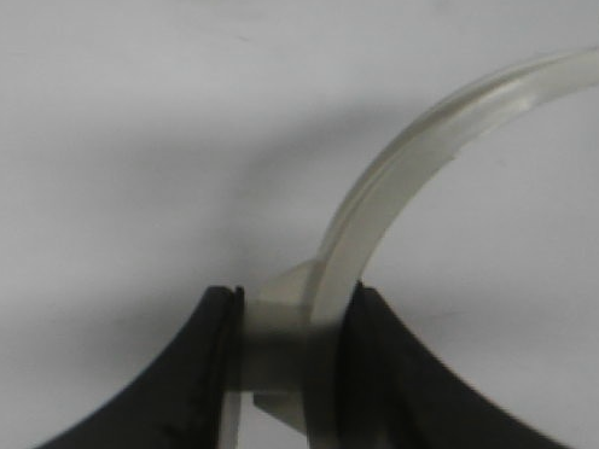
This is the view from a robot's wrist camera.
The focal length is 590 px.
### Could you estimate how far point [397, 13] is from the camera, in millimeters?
228 millimeters

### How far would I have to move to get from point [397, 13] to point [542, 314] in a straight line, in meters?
0.13 meters

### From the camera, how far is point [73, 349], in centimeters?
21 centimeters

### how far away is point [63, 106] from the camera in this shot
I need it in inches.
8 inches

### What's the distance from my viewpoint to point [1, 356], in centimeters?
21 centimeters

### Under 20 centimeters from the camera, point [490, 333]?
No

